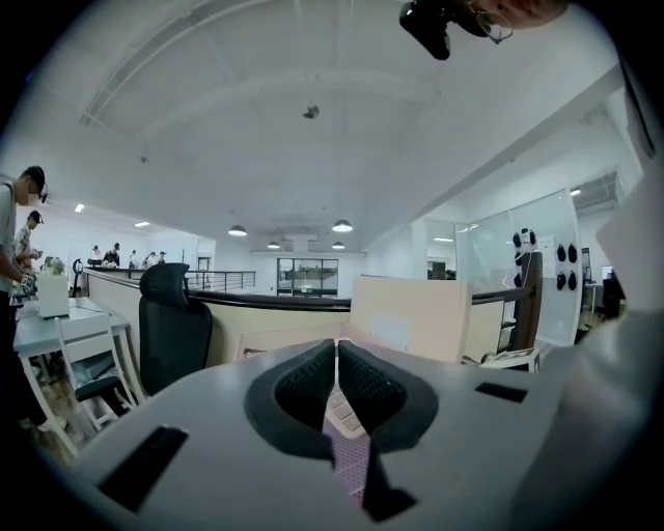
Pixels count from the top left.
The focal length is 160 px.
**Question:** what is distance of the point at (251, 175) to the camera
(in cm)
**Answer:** Approximately 336.2 cm.

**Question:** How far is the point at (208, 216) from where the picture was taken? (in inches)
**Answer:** Close to 162.1 in.

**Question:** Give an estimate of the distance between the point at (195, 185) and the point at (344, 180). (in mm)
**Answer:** That's roughly 4130 mm.

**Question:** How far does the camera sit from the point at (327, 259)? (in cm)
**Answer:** The camera is 695.1 cm from the point at (327, 259).

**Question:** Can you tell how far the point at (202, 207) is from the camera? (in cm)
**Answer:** 380.7 cm, roughly.

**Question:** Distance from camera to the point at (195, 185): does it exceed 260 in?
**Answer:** No

